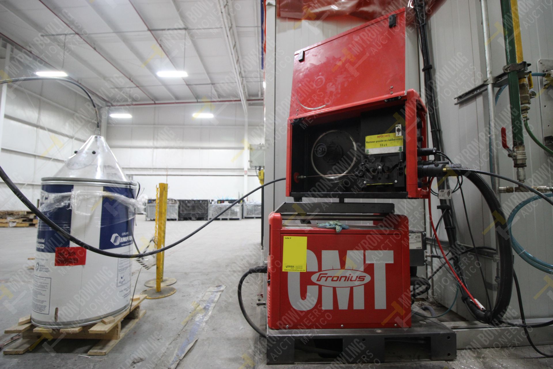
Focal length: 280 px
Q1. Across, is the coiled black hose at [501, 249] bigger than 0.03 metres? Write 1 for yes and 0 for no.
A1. 1

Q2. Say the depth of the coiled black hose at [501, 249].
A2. 1.26 metres or so.

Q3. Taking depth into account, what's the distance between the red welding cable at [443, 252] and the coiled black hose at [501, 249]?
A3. The distance is about 0.25 metres.

